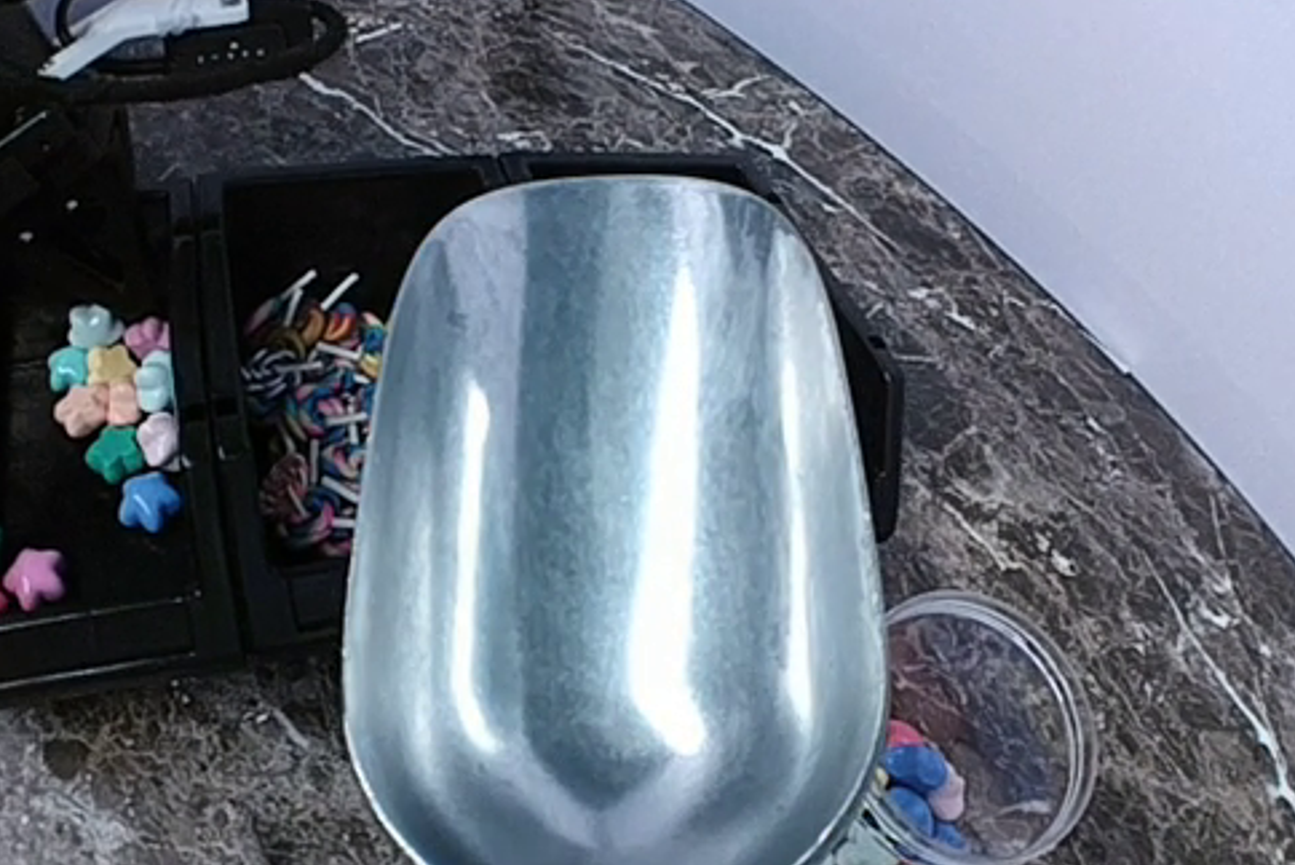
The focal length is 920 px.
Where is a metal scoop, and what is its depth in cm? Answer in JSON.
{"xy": [614, 636], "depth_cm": 11.3}
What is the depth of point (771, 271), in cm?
12.4
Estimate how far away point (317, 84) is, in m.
0.499
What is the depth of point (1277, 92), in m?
0.367
